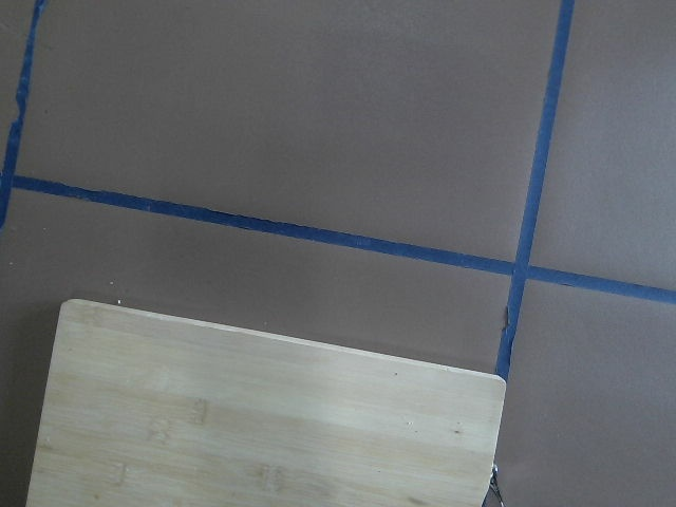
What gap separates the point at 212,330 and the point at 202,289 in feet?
0.11

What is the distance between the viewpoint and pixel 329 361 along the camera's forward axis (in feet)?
1.19

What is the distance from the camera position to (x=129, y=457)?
1.178ft

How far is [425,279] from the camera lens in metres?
0.38

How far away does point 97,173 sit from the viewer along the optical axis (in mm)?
380

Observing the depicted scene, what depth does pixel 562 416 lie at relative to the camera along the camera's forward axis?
0.37 meters

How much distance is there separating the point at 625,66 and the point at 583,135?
6.5 cm

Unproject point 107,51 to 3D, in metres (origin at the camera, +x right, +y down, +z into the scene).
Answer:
(-0.182, -0.157, 0.382)

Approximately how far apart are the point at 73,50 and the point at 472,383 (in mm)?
400

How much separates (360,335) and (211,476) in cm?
15.1

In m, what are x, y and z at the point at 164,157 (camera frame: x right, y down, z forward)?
(-0.136, -0.073, 0.380)

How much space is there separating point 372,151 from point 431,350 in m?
0.16

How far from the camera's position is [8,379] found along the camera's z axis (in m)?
0.38

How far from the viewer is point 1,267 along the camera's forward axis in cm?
37.8

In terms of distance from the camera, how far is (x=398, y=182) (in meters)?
0.38

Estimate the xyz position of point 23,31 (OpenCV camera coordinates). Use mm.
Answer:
(-248, -174, 382)

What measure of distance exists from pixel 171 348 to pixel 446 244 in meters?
0.22

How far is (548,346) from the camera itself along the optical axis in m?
0.38
